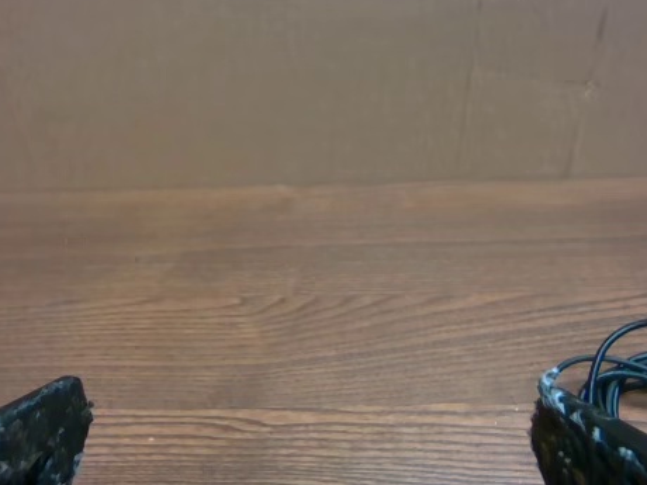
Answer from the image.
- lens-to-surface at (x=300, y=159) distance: 0.608m.
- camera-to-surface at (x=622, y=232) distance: 0.483m.
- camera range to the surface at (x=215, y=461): 0.266m.
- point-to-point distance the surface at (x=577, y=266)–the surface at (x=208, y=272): 0.351m.
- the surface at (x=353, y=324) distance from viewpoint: 0.370m.
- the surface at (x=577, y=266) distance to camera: 0.431m.
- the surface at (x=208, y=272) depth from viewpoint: 0.443m.
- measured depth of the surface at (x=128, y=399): 0.307m.
